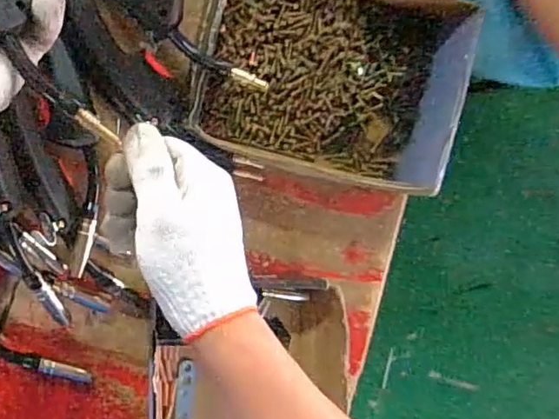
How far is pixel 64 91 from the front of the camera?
503 mm

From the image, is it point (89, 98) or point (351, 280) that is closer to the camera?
point (89, 98)

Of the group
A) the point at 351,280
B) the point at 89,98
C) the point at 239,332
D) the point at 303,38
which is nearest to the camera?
the point at 239,332

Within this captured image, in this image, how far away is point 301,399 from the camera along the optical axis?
1.200 feet

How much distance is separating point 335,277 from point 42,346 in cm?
31.5

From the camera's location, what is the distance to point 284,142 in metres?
0.617

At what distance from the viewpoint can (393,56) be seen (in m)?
0.649

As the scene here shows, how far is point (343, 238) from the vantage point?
0.667m

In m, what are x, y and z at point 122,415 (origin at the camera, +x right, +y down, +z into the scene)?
(-0.160, 0.212, 0.600)

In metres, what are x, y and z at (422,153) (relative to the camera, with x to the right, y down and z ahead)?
(0.134, -0.056, 0.635)

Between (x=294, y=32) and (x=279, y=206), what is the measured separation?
174 mm

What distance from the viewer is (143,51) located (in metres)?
0.517

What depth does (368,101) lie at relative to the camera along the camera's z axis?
2.106 ft

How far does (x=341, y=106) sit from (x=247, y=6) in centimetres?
13.9

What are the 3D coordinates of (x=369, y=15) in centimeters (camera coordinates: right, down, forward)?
(8.5, -19.4, 62.5)

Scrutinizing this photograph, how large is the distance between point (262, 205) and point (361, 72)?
16.6cm

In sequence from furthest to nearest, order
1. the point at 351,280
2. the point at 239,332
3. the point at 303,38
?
the point at 351,280 → the point at 303,38 → the point at 239,332

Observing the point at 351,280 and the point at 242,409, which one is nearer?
the point at 242,409

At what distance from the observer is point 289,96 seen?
608mm

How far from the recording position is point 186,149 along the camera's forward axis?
39.2cm

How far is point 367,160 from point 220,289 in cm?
33.0

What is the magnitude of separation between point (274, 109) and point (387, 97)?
0.119 metres
